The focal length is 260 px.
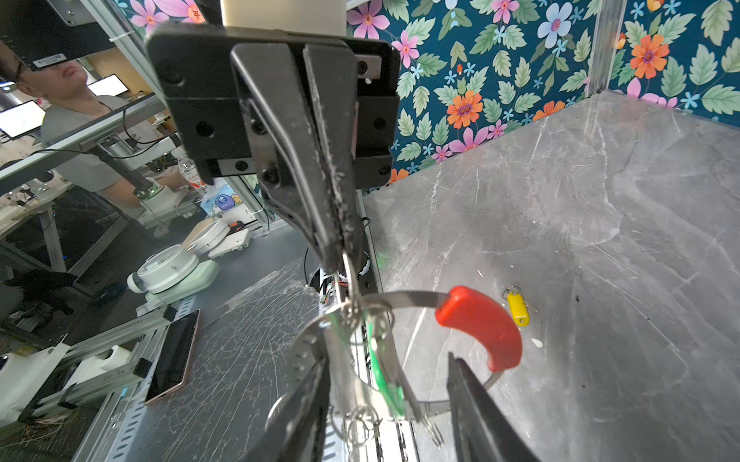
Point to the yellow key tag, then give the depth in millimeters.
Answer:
(518, 308), 377 millimeters

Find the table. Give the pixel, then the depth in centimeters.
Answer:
(600, 179), 49.8 centimeters

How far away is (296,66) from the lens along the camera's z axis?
9.2cm

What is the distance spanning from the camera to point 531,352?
340 millimetres

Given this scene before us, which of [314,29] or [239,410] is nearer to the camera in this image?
[314,29]

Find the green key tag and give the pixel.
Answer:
(381, 374)

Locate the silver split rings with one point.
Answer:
[360,430]

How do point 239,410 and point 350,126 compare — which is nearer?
point 350,126

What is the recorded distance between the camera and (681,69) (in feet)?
1.810

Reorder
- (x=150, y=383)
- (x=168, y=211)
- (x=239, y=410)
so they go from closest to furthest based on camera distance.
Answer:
(x=239, y=410), (x=150, y=383), (x=168, y=211)

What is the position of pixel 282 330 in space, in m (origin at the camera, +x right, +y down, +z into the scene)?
(-0.198, 0.189, 0.487)

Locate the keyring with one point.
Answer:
[400, 297]

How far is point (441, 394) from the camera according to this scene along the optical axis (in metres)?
0.341

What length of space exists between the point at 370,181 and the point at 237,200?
75.0cm

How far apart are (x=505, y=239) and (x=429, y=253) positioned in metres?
0.138

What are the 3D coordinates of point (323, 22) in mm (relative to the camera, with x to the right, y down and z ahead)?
(-29, -84, 116)

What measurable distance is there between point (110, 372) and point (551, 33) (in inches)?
48.30

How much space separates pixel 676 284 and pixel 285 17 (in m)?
0.504

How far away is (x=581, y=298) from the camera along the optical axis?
1.199 ft

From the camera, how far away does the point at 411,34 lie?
606 millimetres

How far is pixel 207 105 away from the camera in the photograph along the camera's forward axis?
0.334 feet

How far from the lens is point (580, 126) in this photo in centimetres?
62.8
